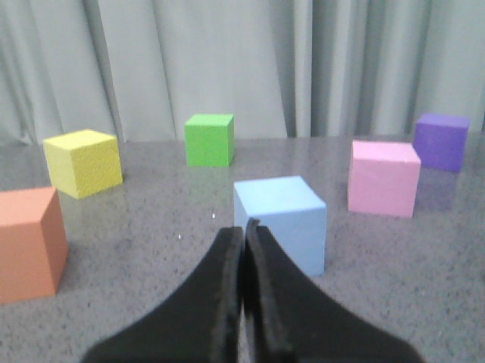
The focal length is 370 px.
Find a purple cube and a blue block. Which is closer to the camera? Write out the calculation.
Purple cube: at (440, 136), depth ≈ 49.2 cm
Blue block: at (285, 204), depth ≈ 28.3 cm
Compare the depths: 28.3 < 49.2
Closer: blue block
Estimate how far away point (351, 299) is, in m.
0.27
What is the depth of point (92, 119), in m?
0.63
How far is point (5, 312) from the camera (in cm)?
26.4
